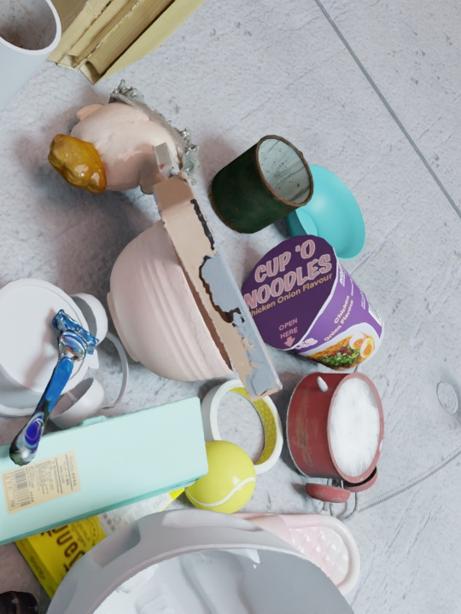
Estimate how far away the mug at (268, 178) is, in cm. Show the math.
Edges: (220, 220), (303, 155)
Physical size ≈ 11.6 cm
Apparent size = √((303 - 220)² + (220 - 155)²) = 105 px
Focal length ≈ 780 px
Depth = focal length · physical size / apparent size = 780 · 11.6 / 105 = 86.2 cm
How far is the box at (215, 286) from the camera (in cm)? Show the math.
Edges: (153, 147), (264, 396)
Physical size ≈ 24.6 cm
Apparent size = √((264 - 153)² + (396 - 147)²) = 273 px
Depth = focal length · physical size / apparent size = 780 · 24.6 / 273 = 70.3 cm
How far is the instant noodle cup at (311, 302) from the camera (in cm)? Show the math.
Edges: (271, 248), (354, 368)
Physical size ≈ 15.3 cm
Apparent size = √((354 - 271)² + (368 - 248)²) = 146 px
Depth = focal length · physical size / apparent size = 780 · 15.3 / 146 = 81.7 cm
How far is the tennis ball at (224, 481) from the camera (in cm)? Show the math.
Edges: (233, 443), (203, 509)
Physical size ≈ 6.4 cm
Apparent size = √((233 - 203)² + (509 - 443)²) = 72 px
Depth = focal length · physical size / apparent size = 780 · 6.4 / 72 = 69.3 cm
